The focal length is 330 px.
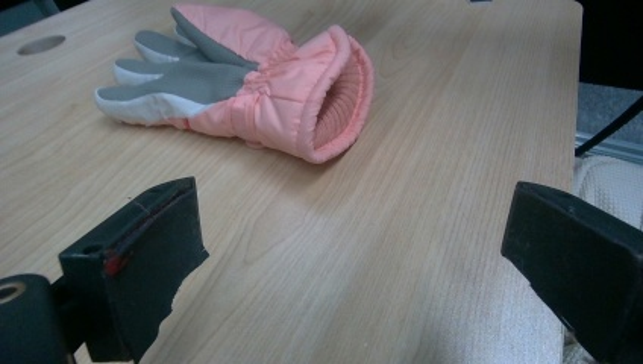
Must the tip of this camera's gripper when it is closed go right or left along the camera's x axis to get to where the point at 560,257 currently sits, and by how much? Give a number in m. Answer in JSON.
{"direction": "right", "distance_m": 0.044}

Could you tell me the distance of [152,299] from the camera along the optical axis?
0.231 feet

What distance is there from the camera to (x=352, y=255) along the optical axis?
0.148m

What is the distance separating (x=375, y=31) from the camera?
307 mm

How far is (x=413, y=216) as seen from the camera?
0.160m

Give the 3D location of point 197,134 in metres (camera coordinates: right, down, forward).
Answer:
(-0.083, -0.032, 0.224)

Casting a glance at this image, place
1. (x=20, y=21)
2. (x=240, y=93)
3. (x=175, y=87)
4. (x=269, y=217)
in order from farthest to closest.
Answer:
(x=20, y=21)
(x=175, y=87)
(x=240, y=93)
(x=269, y=217)

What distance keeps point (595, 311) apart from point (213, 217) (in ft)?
0.504

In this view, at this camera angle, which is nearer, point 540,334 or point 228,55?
point 540,334

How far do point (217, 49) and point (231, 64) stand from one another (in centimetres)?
1.9

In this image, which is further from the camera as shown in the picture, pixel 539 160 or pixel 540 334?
pixel 539 160

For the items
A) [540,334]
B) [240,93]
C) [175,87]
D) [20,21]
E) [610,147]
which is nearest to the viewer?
[540,334]

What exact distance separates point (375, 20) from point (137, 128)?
0.239m

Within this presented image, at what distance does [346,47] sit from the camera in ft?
0.573

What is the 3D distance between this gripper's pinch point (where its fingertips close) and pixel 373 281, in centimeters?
4.6

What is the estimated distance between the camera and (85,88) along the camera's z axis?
11.27 inches

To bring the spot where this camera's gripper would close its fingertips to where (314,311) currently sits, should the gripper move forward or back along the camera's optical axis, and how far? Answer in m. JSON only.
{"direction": "forward", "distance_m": 0.020}

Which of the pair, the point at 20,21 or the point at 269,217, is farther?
the point at 20,21

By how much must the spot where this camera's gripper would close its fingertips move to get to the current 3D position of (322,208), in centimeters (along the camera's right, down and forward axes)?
(-0.9, 0.7, 5.6)

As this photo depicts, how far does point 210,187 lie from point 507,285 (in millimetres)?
154

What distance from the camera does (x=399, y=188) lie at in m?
0.173

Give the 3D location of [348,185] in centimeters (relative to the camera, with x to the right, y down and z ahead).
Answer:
(1.5, 0.2, 17.8)

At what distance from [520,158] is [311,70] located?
124 mm

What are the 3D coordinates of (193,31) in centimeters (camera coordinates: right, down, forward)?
(-8.9, -10.5, 22.9)

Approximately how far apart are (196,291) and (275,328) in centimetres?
4.0

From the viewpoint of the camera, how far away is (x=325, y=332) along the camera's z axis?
0.126 meters

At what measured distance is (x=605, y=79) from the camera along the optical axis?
3.049 feet
